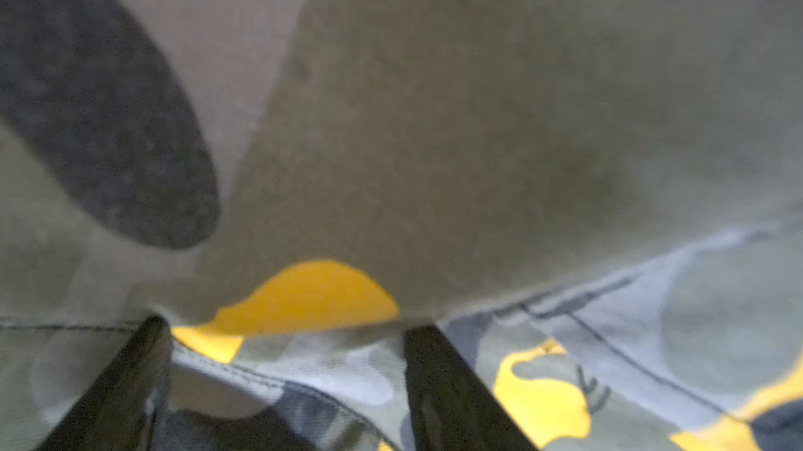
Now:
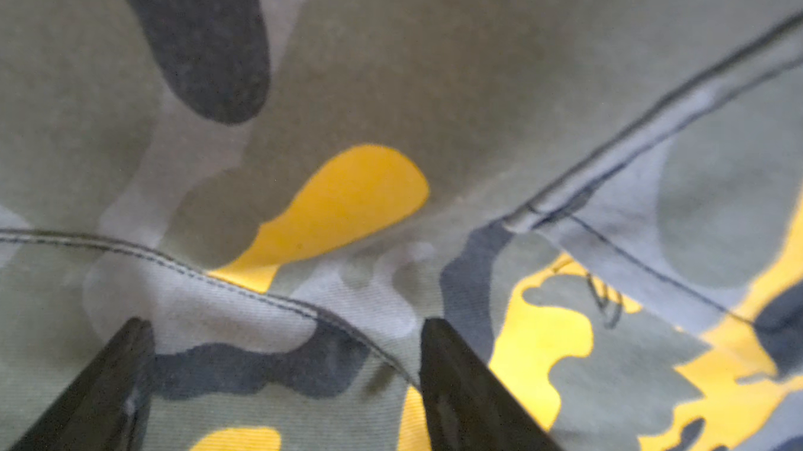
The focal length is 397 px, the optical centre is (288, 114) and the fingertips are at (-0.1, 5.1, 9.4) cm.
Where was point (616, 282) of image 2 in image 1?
[609, 378]
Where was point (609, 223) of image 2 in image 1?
[606, 323]
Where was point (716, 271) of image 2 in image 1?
[719, 380]
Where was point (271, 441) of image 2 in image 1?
out of view
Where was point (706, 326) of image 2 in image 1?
[701, 423]
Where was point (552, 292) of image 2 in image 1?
[544, 367]
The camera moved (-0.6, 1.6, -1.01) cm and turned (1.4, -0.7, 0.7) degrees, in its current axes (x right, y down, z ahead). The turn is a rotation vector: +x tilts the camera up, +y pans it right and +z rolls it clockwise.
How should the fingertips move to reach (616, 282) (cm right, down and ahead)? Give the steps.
Match in image 1: (609, 378)
Lens distortion: small
With the camera's turn undone = (609, 378) rotated by (-1.4, 0.7, -0.7) degrees = (626, 391)
Shift in y = 391 − 282 = 109 px
Pixels from centre = 391 − 114 = 277 px
Depth = (focal length × move down − pixels from centre × move ahead) / shift = (397 × 1.6 − 277 × (-1.01)) / 109 = (635.2 − (-279.77)) / 109 = 914.97 / 109 = 8.4 cm
Right of the camera ≈ 7.0 cm
Down from the camera ≈ 3.3 cm
Offset = (right, down, depth) − fingertips = (7.0, 3.3, 8.4) − (-0.1, 5.1, 9.4) = (7.1, -1.8, -1.0) cm
Is that point where the fingertips would close? no
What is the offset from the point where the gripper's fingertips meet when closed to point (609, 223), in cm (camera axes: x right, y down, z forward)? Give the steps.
Match in image 1: (606, 323)
Lens distortion: small
With the camera's turn undone = (606, 323) rotated by (-1.4, 0.7, -0.7) degrees = (621, 334)
Shift in y = 334 − 223 = 111 px
Pixels from centre = 334 − 114 = 220 px
Depth = (focal length × move down − pixels from centre × move ahead) / shift = (397 × 1.6 − 220 × (-1.01)) / 111 = (635.2 − (-222.2)) / 111 = 857.4 / 111 = 7.7 cm
Right of the camera = (x − centre x) × depth / focal length = (609 − 288) × 7.7 / 397 = 6.2 cm
Down from the camera = (y − centre y) × depth / focal length = (223 − 114) × 7.7 / 397 = 2.1 cm
Offset = (right, down, depth) − fingertips = (6.2, 2.1, 7.7) − (-0.1, 5.1, 9.4) = (6.3, -3.0, -1.7) cm
Is that point where the fingertips would close? no
